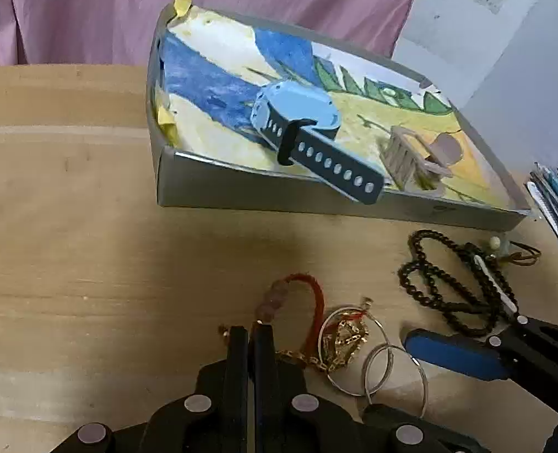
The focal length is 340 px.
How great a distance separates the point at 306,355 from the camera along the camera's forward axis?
145 mm

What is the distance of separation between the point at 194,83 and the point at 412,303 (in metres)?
0.212

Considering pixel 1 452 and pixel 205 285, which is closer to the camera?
pixel 1 452

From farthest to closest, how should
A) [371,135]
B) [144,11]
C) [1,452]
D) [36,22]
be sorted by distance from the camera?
[144,11]
[36,22]
[371,135]
[1,452]

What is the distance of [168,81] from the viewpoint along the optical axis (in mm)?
214

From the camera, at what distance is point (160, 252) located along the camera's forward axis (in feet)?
0.490

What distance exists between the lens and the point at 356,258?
19.4 centimetres

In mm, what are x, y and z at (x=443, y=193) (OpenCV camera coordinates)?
(127, -27, 240)

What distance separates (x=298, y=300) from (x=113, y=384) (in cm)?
9.4

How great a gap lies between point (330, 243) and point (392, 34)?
794mm

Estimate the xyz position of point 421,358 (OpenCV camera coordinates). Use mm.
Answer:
(79, 69, 162)

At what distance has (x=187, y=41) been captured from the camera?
0.911 ft

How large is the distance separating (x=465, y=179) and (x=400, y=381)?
25.4 cm

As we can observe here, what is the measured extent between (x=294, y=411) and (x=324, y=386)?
7.4 centimetres

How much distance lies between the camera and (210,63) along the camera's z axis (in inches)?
10.72

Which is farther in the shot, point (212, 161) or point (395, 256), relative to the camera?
point (395, 256)

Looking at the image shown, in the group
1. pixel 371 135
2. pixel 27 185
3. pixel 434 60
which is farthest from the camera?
pixel 434 60

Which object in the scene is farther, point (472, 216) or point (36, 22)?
point (36, 22)

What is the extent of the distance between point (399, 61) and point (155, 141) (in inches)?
39.17

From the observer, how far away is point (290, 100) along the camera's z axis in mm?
201

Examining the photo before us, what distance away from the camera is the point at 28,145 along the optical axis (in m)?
0.157

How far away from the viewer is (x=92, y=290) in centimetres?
12.6

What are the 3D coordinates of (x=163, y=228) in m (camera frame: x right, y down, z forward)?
(-0.056, 0.000, 0.159)
